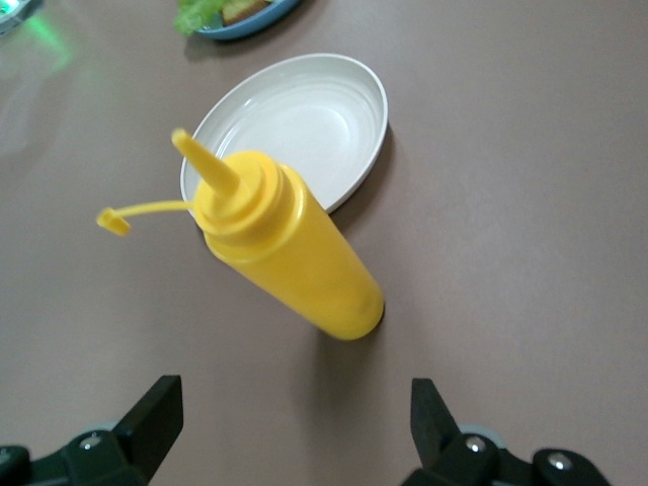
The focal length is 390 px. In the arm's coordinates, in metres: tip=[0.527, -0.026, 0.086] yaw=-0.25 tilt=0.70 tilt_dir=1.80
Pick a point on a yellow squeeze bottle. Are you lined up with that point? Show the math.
Yellow squeeze bottle: pixel (261, 222)
Going straight down, the gripper lands at: (363, 407)
Error right in the picture ≈ 0.008 m (as if seen from straight overhead; perspective puts the point's pixel left of the landing spot)
Error up in the picture ≈ 0.050 m
Picture right, in the arm's axes = (cos(yaw), sin(yaw)) = (cos(-0.25), sin(-0.25)) = (0.969, -0.247)
Picture up, in the arm's axes = (-sin(yaw), cos(yaw)) = (0.247, 0.969)
Move = error right × picture right + error up × picture up = 0.008 × (0.969, -0.247) + 0.050 × (0.247, 0.969) = (0.020, 0.046) m
Goal = tip + move = (0.527, -0.026) + (0.020, 0.046) = (0.547, 0.020) m
Distance to move = √(0.020² + 0.046²) = 0.050 m
Lined up (within 0.02 m)? 0.050 ≥ 0.02, so no
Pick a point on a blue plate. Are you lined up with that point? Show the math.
Blue plate: pixel (239, 29)
Going straight down, the gripper lands at: (363, 407)
Error right in the picture ≈ -0.120 m
Error up in the picture ≈ 0.419 m
Picture right, in the arm's axes = (cos(yaw), sin(yaw)) = (cos(-0.25), sin(-0.25)) = (0.969, -0.247)
Picture up, in the arm's axes = (-sin(yaw), cos(yaw)) = (0.247, 0.969)
Move = error right × picture right + error up × picture up = -0.120 × (0.969, -0.247) + 0.419 × (0.247, 0.969) = (-0.013, 0.436) m
Goal = tip + move = (0.527, -0.026) + (-0.013, 0.436) = (0.514, 0.410) m
Distance to move = √((-0.013)² + 0.436²) = 0.436 m
Lined up (within 0.02 m)? 0.436 ≥ 0.02, so no
